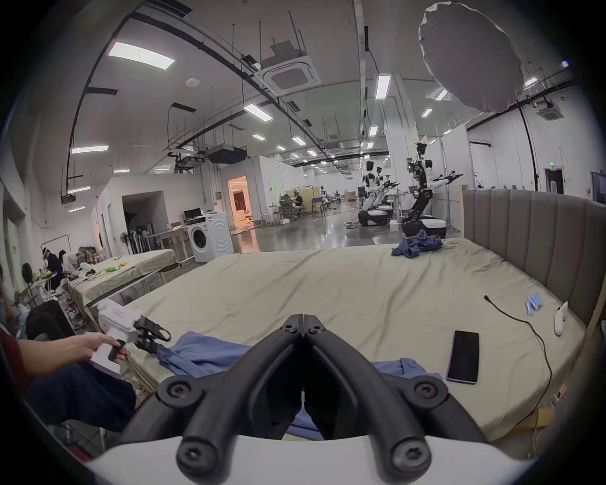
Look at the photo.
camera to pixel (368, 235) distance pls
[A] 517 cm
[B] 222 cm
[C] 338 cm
C
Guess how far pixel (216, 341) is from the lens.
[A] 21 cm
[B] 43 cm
B
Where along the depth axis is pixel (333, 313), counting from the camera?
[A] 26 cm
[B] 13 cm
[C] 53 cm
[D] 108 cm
C
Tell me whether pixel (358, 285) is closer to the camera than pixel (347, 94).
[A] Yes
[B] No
A
